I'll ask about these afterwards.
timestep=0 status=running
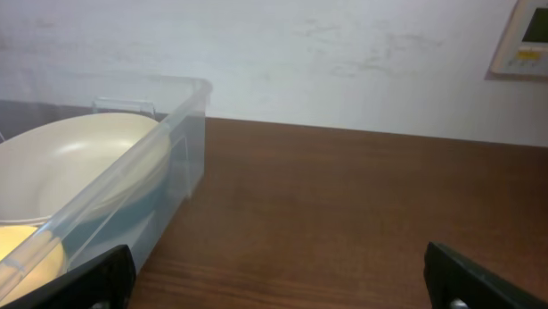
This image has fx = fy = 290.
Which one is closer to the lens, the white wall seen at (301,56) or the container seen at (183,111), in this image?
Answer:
the container
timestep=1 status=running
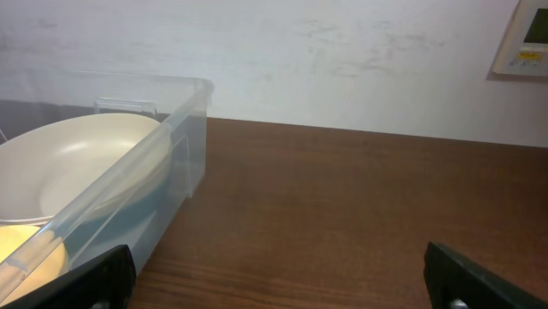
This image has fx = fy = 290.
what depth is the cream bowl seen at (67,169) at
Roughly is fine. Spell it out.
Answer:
three hundred seventy-four millimetres
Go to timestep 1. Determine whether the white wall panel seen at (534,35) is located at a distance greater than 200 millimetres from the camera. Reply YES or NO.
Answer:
YES
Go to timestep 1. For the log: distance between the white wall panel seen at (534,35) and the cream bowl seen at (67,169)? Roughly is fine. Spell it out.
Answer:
seven hundred forty millimetres
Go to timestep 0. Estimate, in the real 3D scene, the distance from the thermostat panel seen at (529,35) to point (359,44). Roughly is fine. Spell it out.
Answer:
two hundred seventy-two millimetres
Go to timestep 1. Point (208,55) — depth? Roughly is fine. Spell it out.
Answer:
five hundred seventy-four millimetres
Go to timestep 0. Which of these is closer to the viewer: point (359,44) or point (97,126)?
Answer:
point (97,126)
